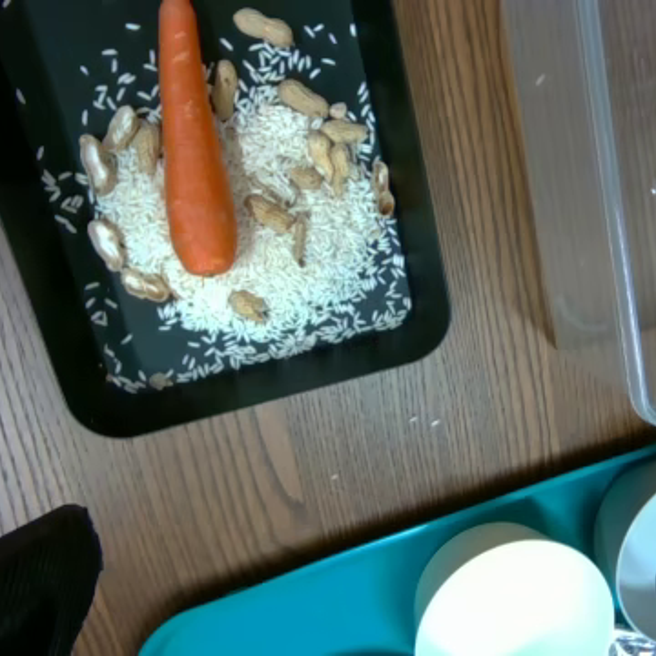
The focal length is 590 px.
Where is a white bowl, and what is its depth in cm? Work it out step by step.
Pixel: (514, 598)
Endpoints: (418, 589), (607, 589)
Span in pixels = 607 - 418 = 189 px
Actual span ≈ 11.0 cm
Depth = focal length · actual span / span in pixels = 590 · 11.0 / 189 = 34.3 cm
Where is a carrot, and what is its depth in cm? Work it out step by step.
Pixel: (199, 199)
Endpoints: (163, 140), (215, 134)
Span in pixels = √((215 - 163)² + (140 - 134)²) = 52 px
Actual span ≈ 2.4 cm
Depth = focal length · actual span / span in pixels = 590 · 2.4 / 52 = 27.2 cm
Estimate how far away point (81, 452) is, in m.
0.312
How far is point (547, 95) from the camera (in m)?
0.293
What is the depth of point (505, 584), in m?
0.337
